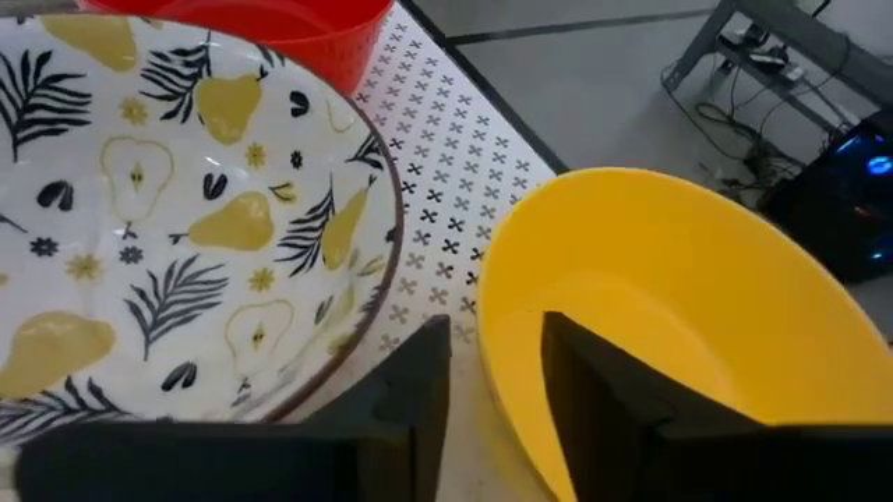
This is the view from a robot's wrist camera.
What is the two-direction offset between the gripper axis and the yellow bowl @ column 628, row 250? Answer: right 5.3 centimetres, up 0.1 centimetres
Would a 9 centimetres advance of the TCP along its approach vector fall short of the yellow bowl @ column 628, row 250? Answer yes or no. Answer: no
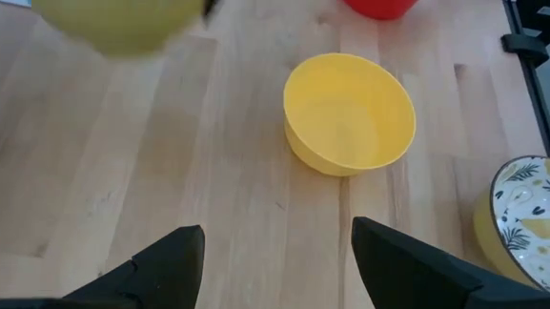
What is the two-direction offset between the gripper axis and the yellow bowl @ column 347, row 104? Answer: right 9.0 centimetres, up 1.6 centimetres
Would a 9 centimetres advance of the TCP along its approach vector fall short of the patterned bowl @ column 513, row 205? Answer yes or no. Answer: yes
